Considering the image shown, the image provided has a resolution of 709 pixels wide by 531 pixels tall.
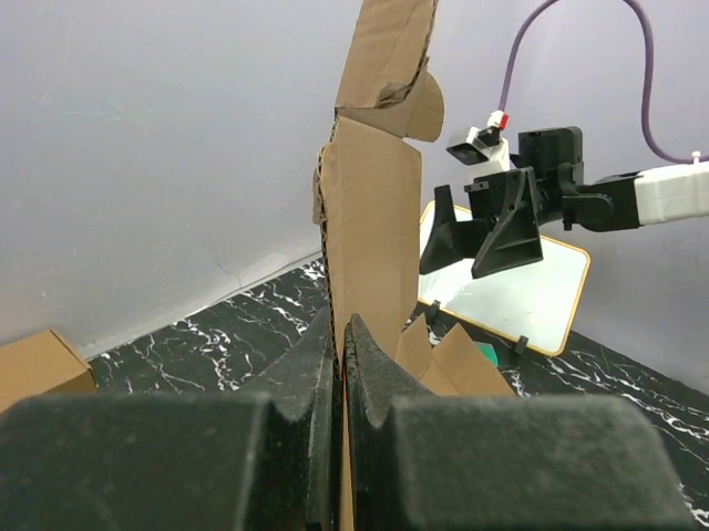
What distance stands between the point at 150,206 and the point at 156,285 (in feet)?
0.389

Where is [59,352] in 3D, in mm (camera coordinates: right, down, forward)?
(-317, 93, 475)

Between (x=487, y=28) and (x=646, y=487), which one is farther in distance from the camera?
(x=487, y=28)

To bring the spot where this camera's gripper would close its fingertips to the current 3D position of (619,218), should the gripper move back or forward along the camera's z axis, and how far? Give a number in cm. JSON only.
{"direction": "forward", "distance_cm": 29.9}

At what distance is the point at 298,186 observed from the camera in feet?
2.544

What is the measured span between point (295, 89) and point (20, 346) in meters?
0.502

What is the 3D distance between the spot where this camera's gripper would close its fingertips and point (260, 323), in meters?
0.525

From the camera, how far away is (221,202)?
64.8cm

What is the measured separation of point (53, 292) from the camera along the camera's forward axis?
1.625ft

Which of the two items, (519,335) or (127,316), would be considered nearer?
(127,316)

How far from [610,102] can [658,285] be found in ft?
1.038

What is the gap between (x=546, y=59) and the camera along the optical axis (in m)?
0.739

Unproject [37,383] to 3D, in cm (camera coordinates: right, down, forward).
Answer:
(-31.3, 11.6, 43.4)

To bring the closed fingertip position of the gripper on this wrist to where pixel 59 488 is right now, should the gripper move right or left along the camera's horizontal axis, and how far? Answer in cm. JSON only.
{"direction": "left", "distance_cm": 1.8}

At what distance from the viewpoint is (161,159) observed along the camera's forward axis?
540 mm

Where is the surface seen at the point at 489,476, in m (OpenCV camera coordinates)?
(0.010, 0.014, 0.030)

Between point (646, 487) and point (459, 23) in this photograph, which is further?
point (459, 23)

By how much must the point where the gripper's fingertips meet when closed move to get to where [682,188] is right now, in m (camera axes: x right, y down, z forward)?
(0.327, -0.096, 0.265)

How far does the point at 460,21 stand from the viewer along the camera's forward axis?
809 millimetres

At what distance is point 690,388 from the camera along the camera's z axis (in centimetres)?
70.1

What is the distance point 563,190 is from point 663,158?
337 millimetres

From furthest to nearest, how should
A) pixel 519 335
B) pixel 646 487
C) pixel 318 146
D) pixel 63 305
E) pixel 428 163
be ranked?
pixel 428 163, pixel 318 146, pixel 519 335, pixel 63 305, pixel 646 487

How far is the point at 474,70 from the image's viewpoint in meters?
0.818

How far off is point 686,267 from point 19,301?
36.89 inches

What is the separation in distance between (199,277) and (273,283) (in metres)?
0.131

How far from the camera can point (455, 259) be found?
0.553 m

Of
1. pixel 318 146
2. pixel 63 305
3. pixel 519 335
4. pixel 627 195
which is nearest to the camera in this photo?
pixel 627 195
